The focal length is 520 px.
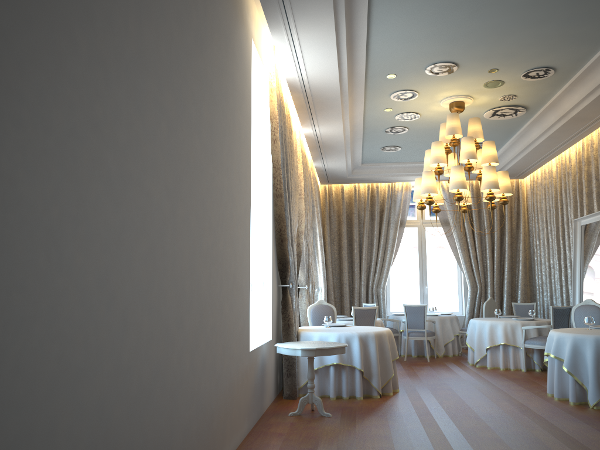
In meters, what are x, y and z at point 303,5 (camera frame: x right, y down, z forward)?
(0.04, -2.09, 4.95)

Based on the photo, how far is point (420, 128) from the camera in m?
9.50

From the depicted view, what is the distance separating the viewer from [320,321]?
27.7 ft

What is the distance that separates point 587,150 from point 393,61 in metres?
4.92

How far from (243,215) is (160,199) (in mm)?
2138

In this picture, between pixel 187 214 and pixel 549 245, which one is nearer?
pixel 187 214

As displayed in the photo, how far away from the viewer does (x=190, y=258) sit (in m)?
3.35

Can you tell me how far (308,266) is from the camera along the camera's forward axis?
31.2 feet

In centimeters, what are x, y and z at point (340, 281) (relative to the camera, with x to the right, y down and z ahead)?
(102, 142, 1301)

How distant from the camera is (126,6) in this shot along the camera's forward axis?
97.3 inches

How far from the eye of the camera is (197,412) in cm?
344

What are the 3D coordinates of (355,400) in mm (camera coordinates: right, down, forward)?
(702, 2201, 6517)

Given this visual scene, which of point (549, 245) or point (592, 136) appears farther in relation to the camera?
point (549, 245)

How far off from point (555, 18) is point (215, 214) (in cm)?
444

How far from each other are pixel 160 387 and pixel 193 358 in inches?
22.2

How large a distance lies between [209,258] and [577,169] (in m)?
8.50

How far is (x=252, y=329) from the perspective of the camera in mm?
6541

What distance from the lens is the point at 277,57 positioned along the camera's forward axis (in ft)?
22.3

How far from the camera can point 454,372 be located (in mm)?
8684

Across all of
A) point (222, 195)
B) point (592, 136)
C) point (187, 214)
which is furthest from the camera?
point (592, 136)

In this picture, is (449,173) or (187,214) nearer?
(187,214)

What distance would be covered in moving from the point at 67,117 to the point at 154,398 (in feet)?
5.01

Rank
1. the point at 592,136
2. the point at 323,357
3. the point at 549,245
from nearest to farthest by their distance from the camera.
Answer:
the point at 323,357
the point at 592,136
the point at 549,245
